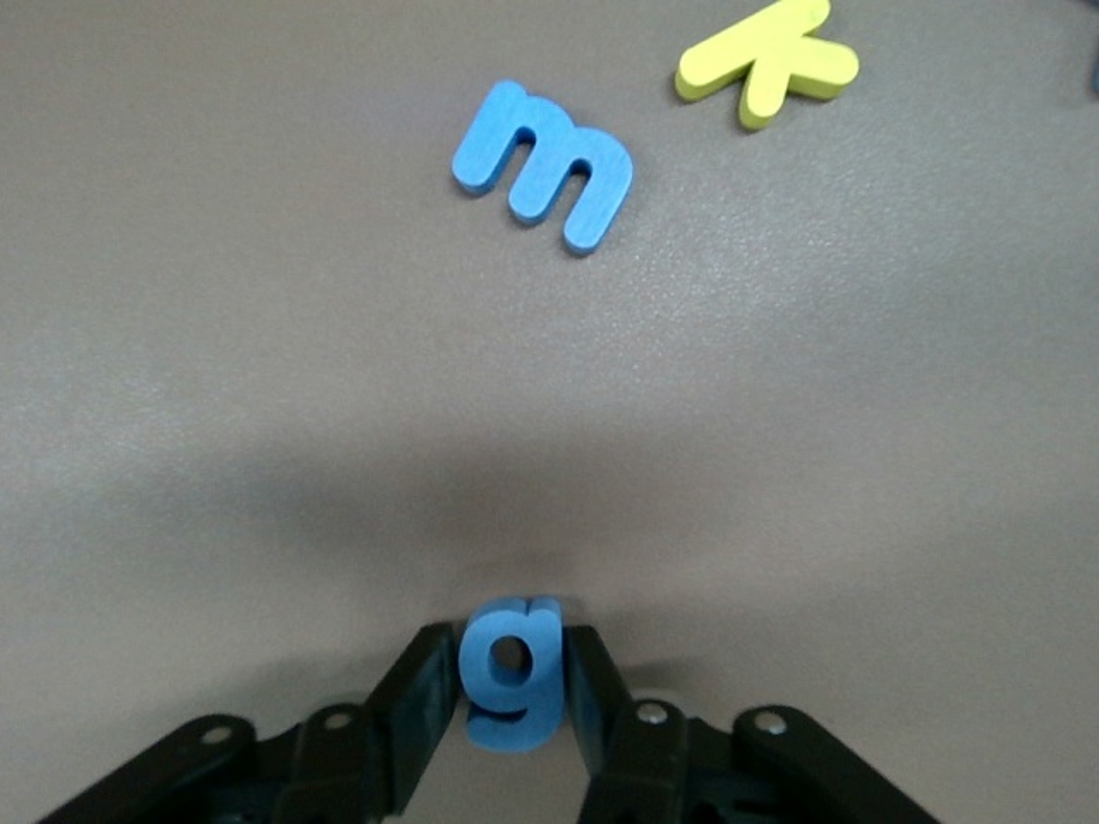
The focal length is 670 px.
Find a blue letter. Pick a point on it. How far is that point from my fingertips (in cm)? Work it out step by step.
Where the fingertips would meet: pixel (509, 656), depth ≈ 16.4 cm
Blue letter: pixel (512, 119), depth ≈ 14.0 cm
Ahead = object depth - fingertip depth = 14.0 - 16.4 = -2.4 cm
Right of the fingertips ≈ 0.2 cm
Down from the fingertips ≈ -12.2 cm
Straight-line distance = sqrt(ahead^2 + right^2 + down^2) = sqrt((-2.4)^2 + 0.2^2 + (-12.2)^2) = 12.4 cm
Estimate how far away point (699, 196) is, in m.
0.15
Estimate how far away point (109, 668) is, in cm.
15.7
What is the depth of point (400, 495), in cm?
15.2
